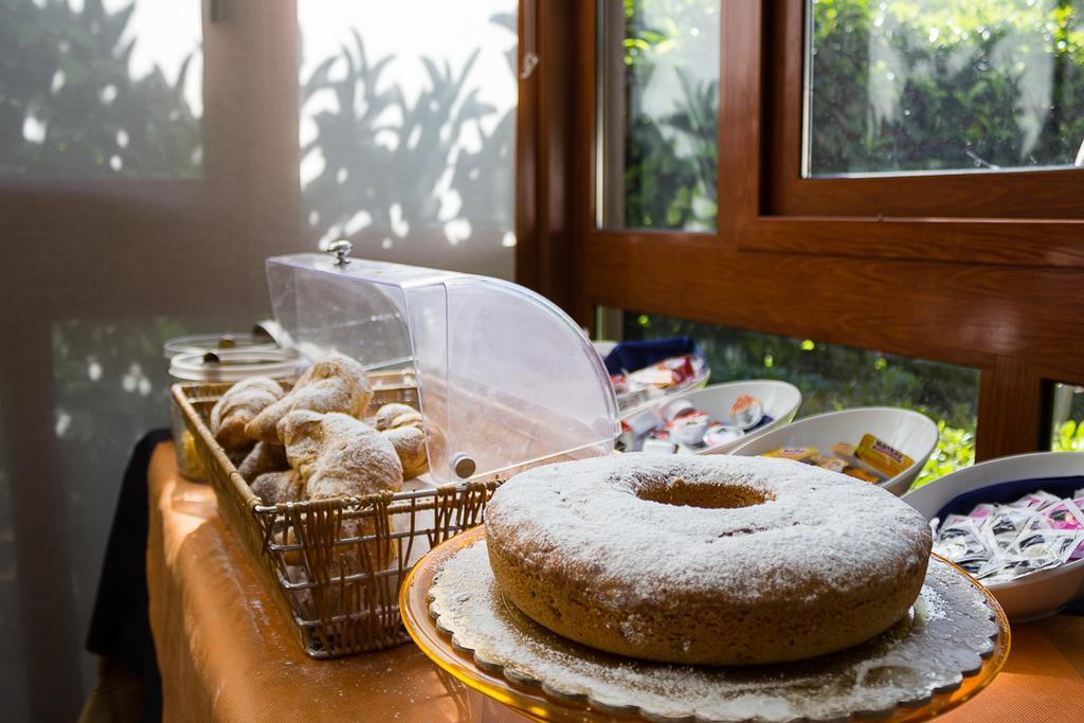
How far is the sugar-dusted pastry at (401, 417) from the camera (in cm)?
103.7
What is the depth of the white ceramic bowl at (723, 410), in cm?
131.7
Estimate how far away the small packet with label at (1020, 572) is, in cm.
75.7
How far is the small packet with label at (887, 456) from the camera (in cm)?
99.6
